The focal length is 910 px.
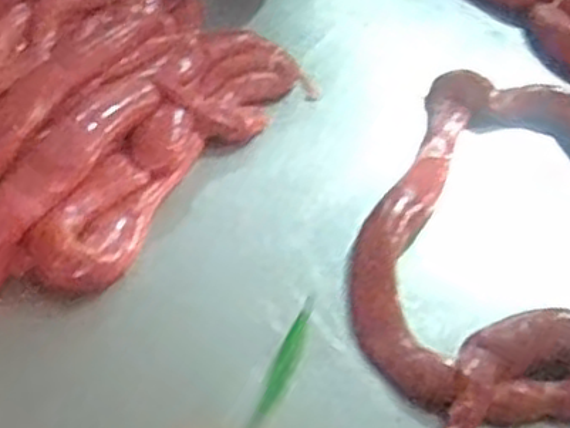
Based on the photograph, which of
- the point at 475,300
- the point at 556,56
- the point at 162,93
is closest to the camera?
the point at 162,93

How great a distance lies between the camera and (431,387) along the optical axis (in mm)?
620

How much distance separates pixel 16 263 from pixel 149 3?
0.986 ft

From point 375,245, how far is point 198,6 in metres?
0.365

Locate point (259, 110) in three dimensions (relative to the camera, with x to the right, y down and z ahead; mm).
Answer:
(-22, -88, 771)

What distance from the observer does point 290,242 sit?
0.708 metres

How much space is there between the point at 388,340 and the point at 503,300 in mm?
487

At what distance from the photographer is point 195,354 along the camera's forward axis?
2.114ft

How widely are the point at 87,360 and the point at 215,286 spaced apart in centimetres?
10.9

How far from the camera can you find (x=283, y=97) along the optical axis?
32.11 inches

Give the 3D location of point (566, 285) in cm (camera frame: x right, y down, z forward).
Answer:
(30.3, 7.5, 105.2)

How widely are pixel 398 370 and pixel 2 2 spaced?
485 millimetres

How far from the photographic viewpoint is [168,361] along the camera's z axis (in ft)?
2.085

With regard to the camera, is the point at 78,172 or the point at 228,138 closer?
the point at 78,172

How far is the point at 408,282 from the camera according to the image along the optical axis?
1.085 m

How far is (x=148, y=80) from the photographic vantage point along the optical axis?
28.56 inches

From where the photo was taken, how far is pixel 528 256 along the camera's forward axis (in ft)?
3.399

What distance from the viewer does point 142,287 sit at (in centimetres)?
65.1

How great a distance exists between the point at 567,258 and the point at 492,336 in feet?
1.420

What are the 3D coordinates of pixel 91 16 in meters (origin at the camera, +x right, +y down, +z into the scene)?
(-0.170, -0.175, 0.777)

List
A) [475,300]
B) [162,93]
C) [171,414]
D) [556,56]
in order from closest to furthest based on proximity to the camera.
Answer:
[171,414] → [162,93] → [556,56] → [475,300]

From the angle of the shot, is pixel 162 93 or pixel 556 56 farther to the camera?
pixel 556 56

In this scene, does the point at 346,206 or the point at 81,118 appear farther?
the point at 346,206
